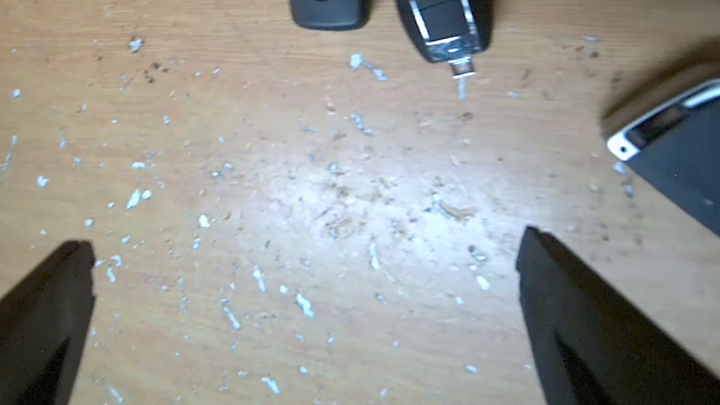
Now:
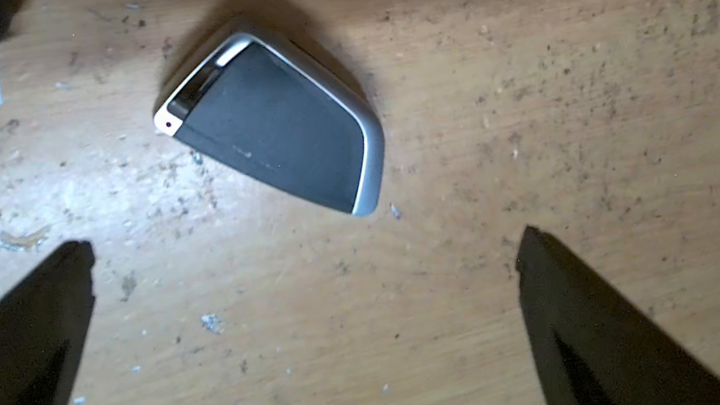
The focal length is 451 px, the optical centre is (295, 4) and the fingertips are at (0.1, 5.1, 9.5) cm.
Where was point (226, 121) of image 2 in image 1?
[687, 162]
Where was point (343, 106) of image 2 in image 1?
out of view
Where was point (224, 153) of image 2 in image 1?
[680, 194]
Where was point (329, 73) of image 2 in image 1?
out of view
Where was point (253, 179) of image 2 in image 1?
[705, 230]
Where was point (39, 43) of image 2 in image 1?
[501, 56]
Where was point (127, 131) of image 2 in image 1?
[562, 146]
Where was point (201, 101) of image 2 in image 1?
[661, 136]
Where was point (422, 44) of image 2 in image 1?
out of view
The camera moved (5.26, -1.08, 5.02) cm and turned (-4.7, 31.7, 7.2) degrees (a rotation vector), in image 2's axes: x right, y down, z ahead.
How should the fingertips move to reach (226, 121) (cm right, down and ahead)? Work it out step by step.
Match in image 1: (687, 162)
Lens distortion: small
Corrected for the turn = (687, 162) rotated by (4.7, -31.7, -7.2) degrees = (375, 65)
Disparity in x = 375 - 226 = 149 px
Pixels from centre = 375 - 295 = 80 px
Depth = (focal length * move right - pixels from centre * move ahead) / disparity = (451 * 5.26 - 80 * 5.02) / 149 = (2372.26 - 401.6) / 149 = 1970.66 / 149 = 13.2 cm
Right of the camera ≈ -2.0 cm
Down from the camera ≈ 3.2 cm
Offset = (right, down, depth) - fingertips = (-2.0, 3.2, 13.2) - (0.1, 5.1, 9.5) = (-2.1, -1.9, 3.7) cm
Between the fingers? no
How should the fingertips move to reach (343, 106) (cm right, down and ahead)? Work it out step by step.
Match in image 1: out of view, so can't triangulate
Estimated depth ≈ 13.7 cm
Right of the camera ≈ 1.5 cm
Down from the camera ≈ 2.9 cm
Offset = (right, down, depth) - fingertips = (1.5, 2.9, 13.7) - (0.1, 5.1, 9.5) = (1.4, -2.2, 4.2) cm
Between the fingers? no
